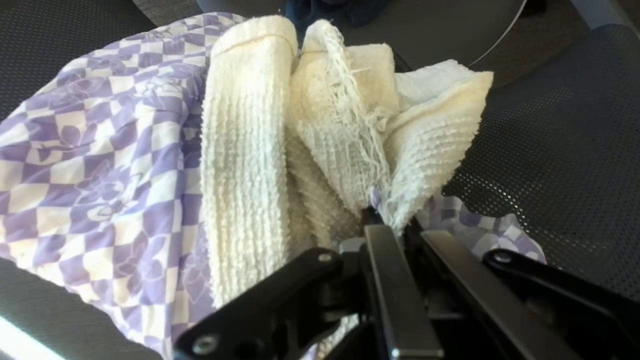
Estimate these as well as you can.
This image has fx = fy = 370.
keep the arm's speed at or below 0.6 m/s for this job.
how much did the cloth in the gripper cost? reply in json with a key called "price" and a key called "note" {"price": null, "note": "can't tell the price from a photo"}
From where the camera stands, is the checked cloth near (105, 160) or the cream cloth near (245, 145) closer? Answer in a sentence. The cream cloth is in front.
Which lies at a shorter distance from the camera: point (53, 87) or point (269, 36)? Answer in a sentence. Point (269, 36) is closer.
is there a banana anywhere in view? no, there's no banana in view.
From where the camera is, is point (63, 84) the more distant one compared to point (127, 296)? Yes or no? Yes.
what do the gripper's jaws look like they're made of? dark metal, by the look of it
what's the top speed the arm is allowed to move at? the arm can go up to 0.6 m/s.
